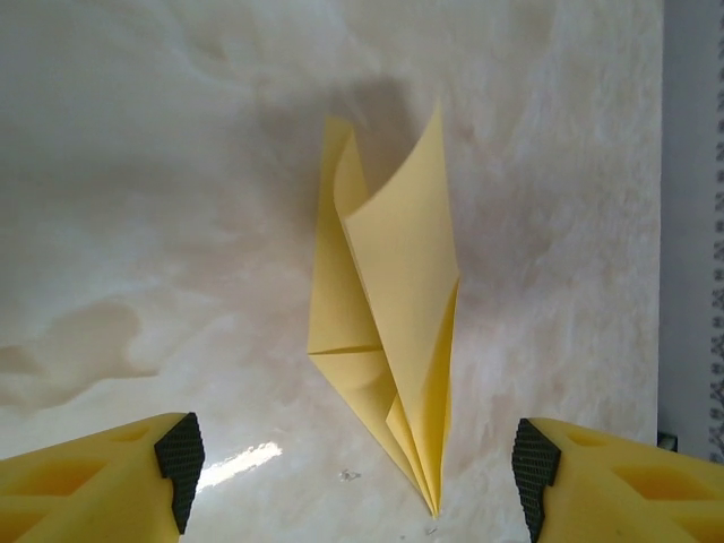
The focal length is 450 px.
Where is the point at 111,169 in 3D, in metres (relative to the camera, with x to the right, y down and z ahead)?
(-0.074, -0.032, 0.135)

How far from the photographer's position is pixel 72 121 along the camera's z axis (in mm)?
128

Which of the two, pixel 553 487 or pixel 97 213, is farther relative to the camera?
pixel 97 213

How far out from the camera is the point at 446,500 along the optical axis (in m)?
0.26

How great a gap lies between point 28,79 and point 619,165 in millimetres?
454

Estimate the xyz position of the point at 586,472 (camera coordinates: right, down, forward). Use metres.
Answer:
(0.035, 0.030, 0.067)

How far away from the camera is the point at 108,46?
133mm

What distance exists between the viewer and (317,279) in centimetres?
18.8

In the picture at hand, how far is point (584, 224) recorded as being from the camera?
1.210 ft

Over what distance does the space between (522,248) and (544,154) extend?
0.07 metres

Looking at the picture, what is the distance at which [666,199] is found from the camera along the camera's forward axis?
56.9cm

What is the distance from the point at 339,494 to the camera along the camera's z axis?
20.2cm

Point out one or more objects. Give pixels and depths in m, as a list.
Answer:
- paper (390, 328): 0.167 m

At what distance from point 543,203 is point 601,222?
11.1cm

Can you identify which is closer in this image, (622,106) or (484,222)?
(484,222)

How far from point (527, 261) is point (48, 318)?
0.28 metres

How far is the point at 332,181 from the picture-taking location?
19.1 centimetres

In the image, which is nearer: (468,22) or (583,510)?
(583,510)
